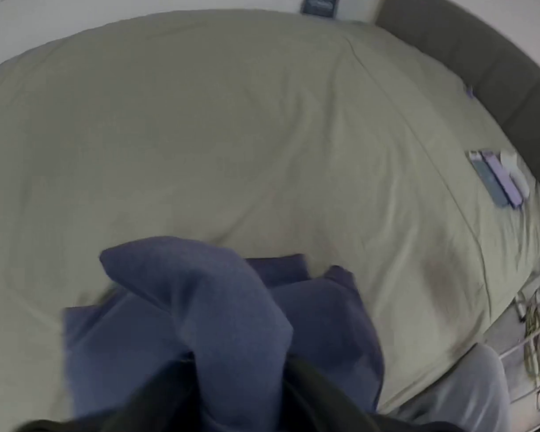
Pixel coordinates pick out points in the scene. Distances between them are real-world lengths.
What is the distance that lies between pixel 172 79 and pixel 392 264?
37.9 cm

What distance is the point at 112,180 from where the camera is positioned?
0.720 ft

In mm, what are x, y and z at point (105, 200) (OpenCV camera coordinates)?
(-158, -17, 207)

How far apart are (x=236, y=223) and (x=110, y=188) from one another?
0.434 feet

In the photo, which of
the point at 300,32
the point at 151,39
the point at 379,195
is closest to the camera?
the point at 379,195

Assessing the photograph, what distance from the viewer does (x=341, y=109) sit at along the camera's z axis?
347mm

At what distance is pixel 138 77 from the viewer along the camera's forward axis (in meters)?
0.318

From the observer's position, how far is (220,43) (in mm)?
411

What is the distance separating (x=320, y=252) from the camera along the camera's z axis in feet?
0.750

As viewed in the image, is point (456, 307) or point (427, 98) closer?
point (456, 307)

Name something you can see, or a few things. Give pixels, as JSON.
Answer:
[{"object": "shirt", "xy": [222, 324]}]

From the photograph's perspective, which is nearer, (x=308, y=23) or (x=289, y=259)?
(x=289, y=259)

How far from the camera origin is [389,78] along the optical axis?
45.5 centimetres

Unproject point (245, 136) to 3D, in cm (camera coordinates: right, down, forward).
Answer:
(-2.7, -9.1, 27.8)

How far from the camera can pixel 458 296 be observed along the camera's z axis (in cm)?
23.8

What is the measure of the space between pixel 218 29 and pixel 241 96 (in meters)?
0.297

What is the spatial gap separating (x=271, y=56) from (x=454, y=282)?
45.0 cm

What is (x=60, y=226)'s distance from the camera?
0.184 metres
